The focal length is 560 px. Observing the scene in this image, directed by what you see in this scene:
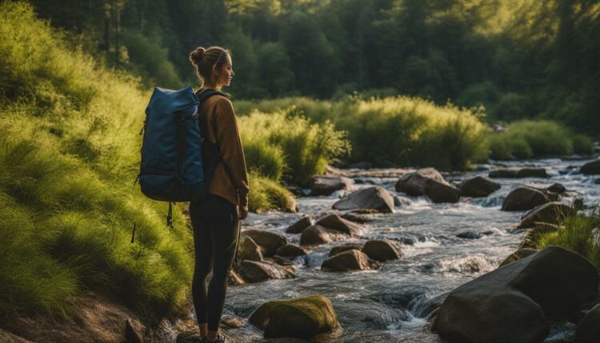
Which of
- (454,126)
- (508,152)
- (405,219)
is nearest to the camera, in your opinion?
(405,219)

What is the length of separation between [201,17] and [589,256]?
7218 cm

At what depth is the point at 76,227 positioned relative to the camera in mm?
5082

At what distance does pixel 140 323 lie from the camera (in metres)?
4.79

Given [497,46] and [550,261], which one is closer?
[550,261]

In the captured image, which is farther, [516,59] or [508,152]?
[516,59]

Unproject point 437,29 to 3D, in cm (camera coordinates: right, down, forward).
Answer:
(1604, -1655, 6506)

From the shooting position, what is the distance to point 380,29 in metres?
68.1

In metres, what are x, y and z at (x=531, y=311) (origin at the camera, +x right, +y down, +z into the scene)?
(2.00, 1.21, 4.80)

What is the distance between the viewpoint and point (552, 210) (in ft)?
32.0

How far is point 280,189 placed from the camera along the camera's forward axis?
41.8ft

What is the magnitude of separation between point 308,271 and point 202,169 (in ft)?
14.4

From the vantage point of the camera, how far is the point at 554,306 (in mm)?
5242

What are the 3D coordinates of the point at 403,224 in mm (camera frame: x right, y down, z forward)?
(2056, 1048, 11047)

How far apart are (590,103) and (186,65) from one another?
4138 centimetres

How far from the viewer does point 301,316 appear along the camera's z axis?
5027 millimetres

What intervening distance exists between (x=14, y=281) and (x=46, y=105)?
21.7 feet

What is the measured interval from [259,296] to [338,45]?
66561 mm

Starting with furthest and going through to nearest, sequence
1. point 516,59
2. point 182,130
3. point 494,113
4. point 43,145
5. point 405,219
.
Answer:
1. point 516,59
2. point 494,113
3. point 405,219
4. point 43,145
5. point 182,130

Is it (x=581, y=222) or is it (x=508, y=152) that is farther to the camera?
(x=508, y=152)

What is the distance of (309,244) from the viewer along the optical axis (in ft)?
30.0

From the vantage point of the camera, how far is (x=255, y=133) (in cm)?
1509

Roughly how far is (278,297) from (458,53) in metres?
62.1
